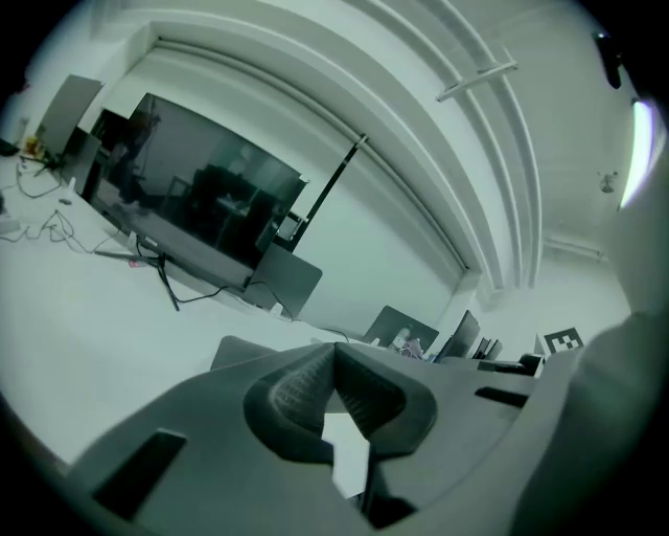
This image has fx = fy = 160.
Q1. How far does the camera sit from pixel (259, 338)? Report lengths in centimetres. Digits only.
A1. 44.2

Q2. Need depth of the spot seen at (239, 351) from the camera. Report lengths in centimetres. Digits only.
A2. 34.4

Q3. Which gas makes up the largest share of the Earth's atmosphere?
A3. Nitrogen makes up the largest share of the Earth's atmosphere.

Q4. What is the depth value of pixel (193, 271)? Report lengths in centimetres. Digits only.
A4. 47.2

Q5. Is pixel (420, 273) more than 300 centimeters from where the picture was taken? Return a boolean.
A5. false

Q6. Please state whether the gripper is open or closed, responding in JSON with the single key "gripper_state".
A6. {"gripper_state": "open"}

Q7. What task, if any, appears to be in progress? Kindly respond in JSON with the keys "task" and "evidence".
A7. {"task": "unclear", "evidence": "No object is visibly being held or manipulated, so no specific task can be identified."}

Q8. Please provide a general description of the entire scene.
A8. The photograph is a tilted, wide-angle view of an indoor workspace with white walls and a pale table surface. A large dark screen stands near the wall, with cables and grey panels around it. Pipes run along the ceiling, a bright light is visible at the upper right, and a black-and-white patterned marker appears at the right.

